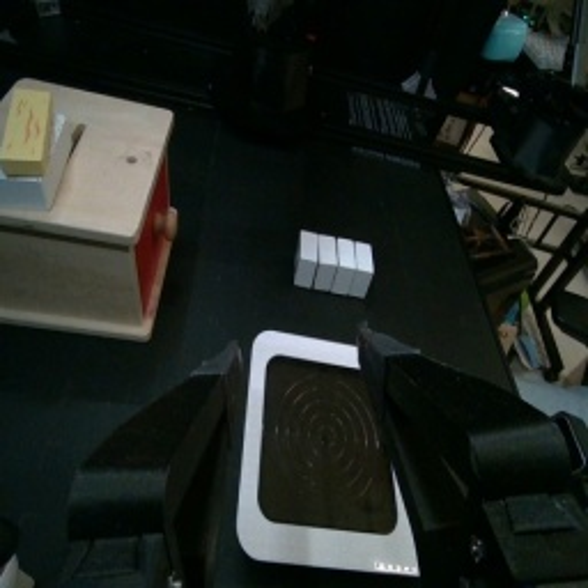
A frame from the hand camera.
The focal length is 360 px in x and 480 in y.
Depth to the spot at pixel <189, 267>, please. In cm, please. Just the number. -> 42.1
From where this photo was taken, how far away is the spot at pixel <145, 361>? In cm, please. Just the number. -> 35.1
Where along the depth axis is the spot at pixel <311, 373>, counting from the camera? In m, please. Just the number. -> 0.367
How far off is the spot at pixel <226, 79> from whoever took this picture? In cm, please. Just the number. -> 62.2
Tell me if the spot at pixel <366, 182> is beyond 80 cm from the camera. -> no
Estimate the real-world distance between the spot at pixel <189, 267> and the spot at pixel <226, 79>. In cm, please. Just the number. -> 32.6
